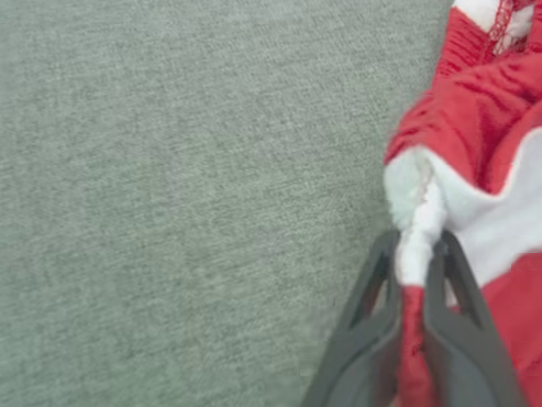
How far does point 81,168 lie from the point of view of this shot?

15.4 cm.

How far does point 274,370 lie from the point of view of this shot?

12.0 cm.

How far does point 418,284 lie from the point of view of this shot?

8.8 cm.

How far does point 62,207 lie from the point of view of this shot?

14.7 cm.

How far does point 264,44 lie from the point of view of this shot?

17.6 cm.

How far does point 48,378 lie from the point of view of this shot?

12.4 cm.

